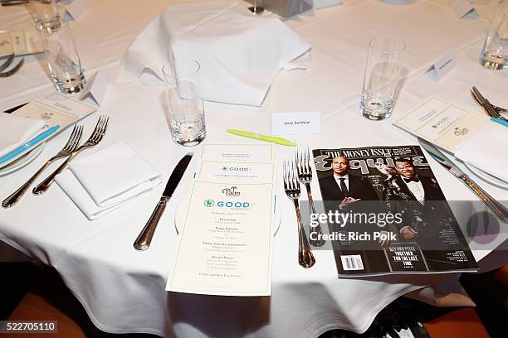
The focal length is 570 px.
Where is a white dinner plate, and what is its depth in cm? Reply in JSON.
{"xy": [183, 210], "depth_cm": 90.9}
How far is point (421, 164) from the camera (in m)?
1.00
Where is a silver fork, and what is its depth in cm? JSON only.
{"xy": [295, 196], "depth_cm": 95.1}
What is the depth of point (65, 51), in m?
1.22
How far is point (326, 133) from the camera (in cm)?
109.7
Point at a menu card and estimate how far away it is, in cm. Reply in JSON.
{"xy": [227, 224], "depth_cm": 88.6}
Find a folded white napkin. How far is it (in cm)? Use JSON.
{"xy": [107, 179], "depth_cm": 95.6}
